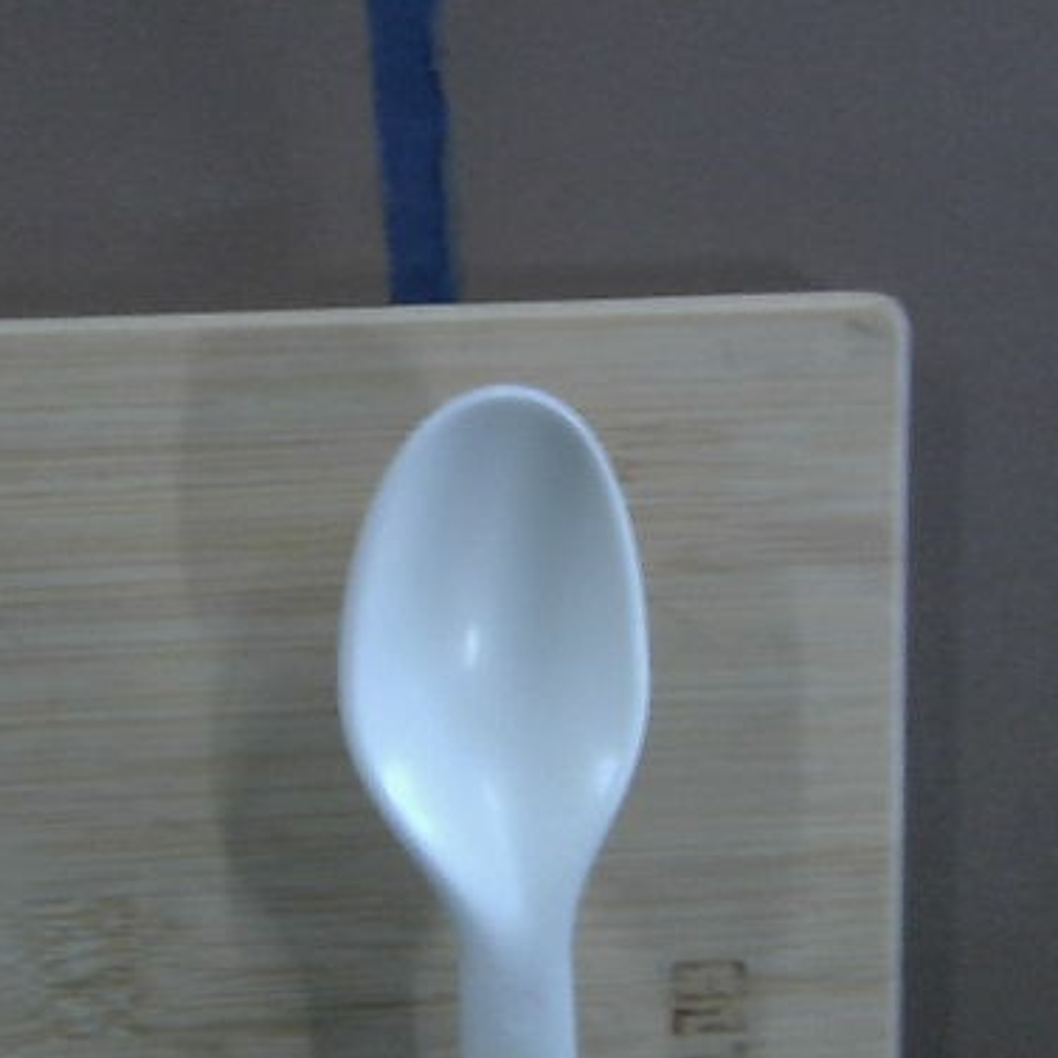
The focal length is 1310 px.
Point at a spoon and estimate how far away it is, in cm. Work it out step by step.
Position in the image: (493, 628)
Edge pixels: (364, 778), (628, 778)
Size in the image = 628 - 364 = 264 px
True size ≈ 2.9 cm
Distance = focal length × true size / size in the image = 1310 × 2.9 / 264 = 14.4 cm
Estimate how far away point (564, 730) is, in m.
0.14
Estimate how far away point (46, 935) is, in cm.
16.8
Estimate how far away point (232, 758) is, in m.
0.17
